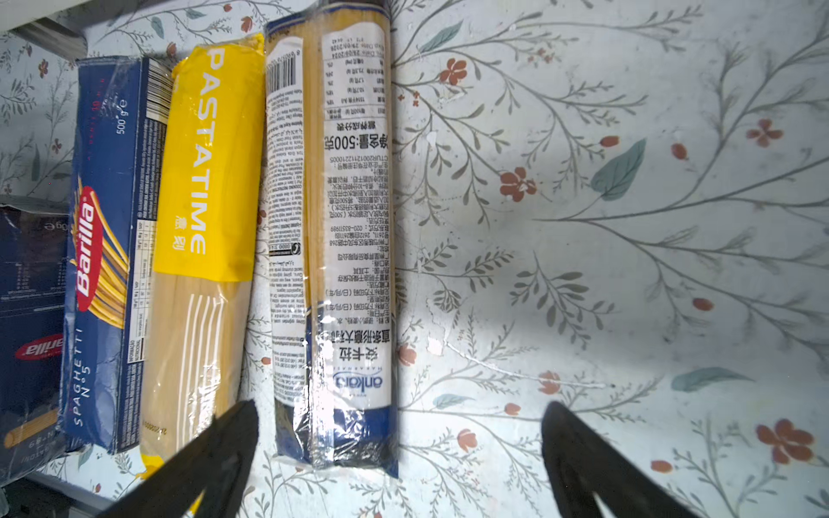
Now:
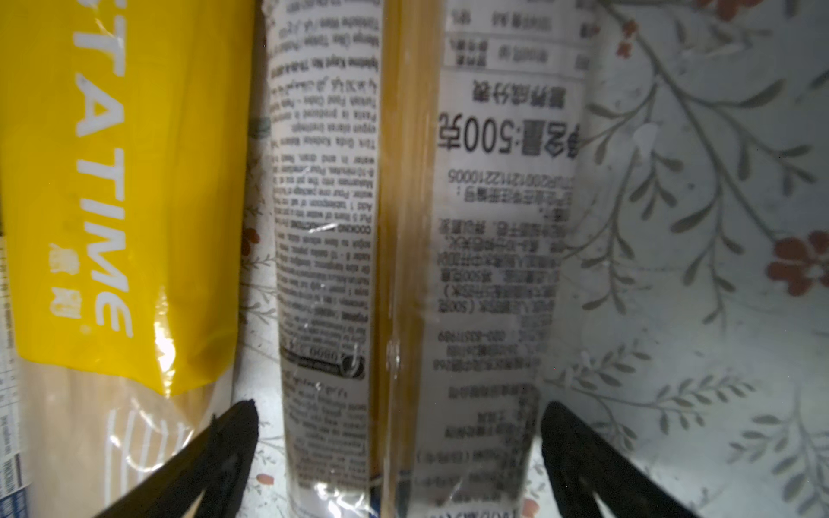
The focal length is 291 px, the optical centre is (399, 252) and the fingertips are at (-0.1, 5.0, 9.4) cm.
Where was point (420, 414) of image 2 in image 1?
[325, 268]
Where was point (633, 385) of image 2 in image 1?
[452, 264]
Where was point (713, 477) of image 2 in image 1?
[506, 316]
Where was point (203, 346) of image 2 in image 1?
[235, 260]
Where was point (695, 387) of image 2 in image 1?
[483, 261]
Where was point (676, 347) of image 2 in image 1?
[468, 239]
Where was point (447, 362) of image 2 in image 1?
[336, 241]
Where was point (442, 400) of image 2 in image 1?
[335, 261]
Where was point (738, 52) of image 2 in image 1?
[462, 96]
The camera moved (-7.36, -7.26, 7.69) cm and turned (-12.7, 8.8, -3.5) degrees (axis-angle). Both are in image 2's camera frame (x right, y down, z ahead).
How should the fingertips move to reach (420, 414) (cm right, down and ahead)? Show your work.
Same point in image 1: (325, 268)
Lens distortion: small
With the camera's turn undone = (325, 268) rotated by (12.7, -8.8, 3.5) degrees = (275, 196)
Disparity in y = 196 - 414 = -218 px
Pixels from centre = 196 - 252 = -56 px
Depth = (focal length * move down - pixels from centre * move ahead) / disparity = (291 * (-7.26) - (-56) * 7.69) / (-218) = (-2112.66 - (-430.64)) / (-218) = -1682.02 / (-218) = 7.7 cm
Right of the camera ~ 0.6 cm
Down from the camera ~ 4.0 cm
From the fingertips = (right, down, depth) - fingertips = (0.6, 4.0, 7.7) - (-0.1, 5.0, 9.4) = (0.7, -1.0, -1.7) cm
Between the fingers? maybe
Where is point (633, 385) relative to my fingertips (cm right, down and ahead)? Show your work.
Same point in image 1: (452, 264)
Lens distortion: small
With the camera's turn undone = (452, 264) rotated by (12.7, -8.8, 3.5) degrees = (408, 201)
Disparity in x = 408 - 633 = -225 px
Pixels from centre = 408 - 399 = 9 px
Depth = (focal length * move right - pixels from centre * move ahead) / disparity = (291 * (-7.36) - 9 * 7.69) / (-225) = (-2141.76 - 69.21) / (-225) = -2210.97 / (-225) = 9.8 cm
Right of the camera ~ 8.0 cm
Down from the camera ~ 4.2 cm
From the fingertips = (right, down, depth) - fingertips = (8.0, 4.2, 9.8) - (-0.1, 5.0, 9.4) = (8.1, -0.8, 0.4) cm
Between the fingers? no
